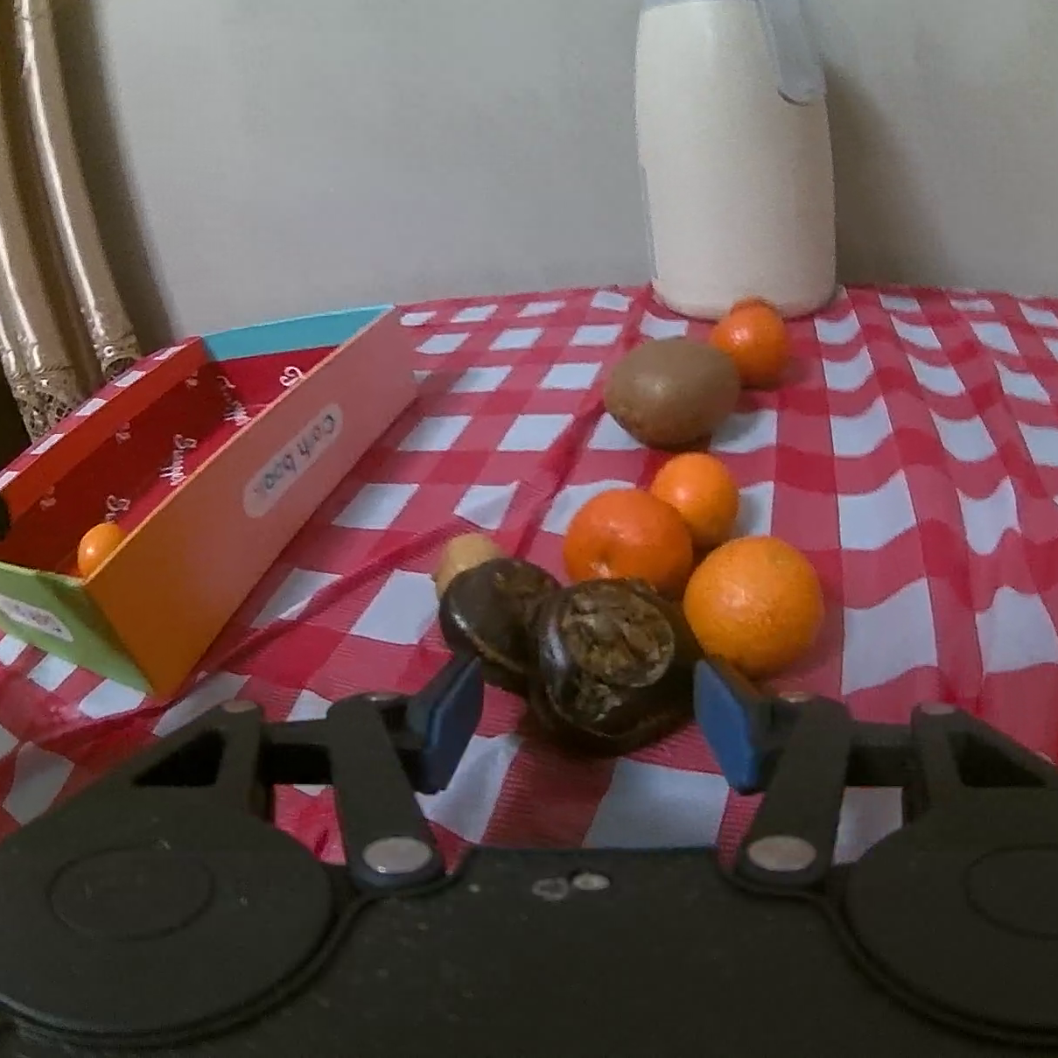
For a 40 millimetres opening, is the kiwi narrow enough? (Y/N)
N
So how far away from us is the kiwi in this picture (mm)? A rough figure will do. Don't use digits.
two hundred sixty-seven millimetres
closer one? the white thermos jug / the dark dried fruit
the dark dried fruit
